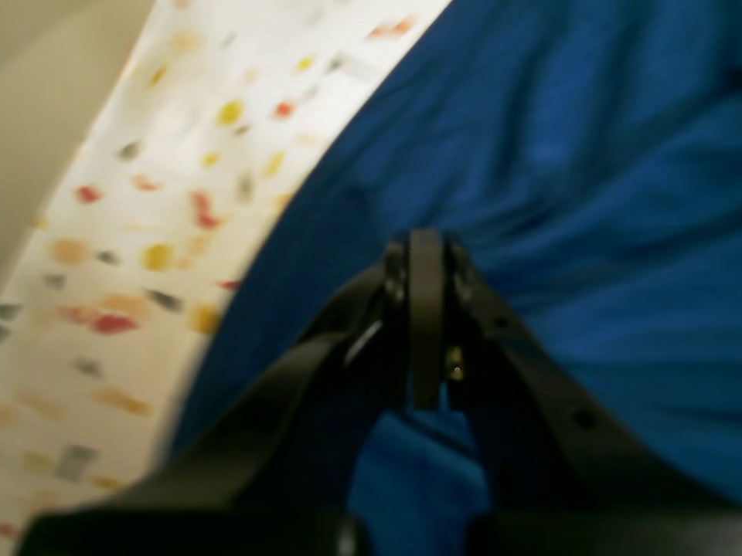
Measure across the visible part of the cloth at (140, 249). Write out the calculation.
Physical span ~ 9.2 cm
Edge pixels: (52, 194), (226, 303)
Span in pixels = sqrt((226 - 52)**2 + (303 - 194)**2) = 205 px
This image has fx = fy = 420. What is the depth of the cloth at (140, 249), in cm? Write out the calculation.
Distance from the camera = focal length * physical span / span in pixels = 420 * 9.2 / 205 = 18.8 cm
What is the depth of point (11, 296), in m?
0.171
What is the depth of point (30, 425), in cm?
16.8
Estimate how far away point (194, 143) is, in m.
0.187
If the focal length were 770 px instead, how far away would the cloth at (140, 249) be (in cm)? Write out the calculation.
Distance from the camera = focal length * physical span / span in pixels = 770 * 9.2 / 205 = 34.6 cm
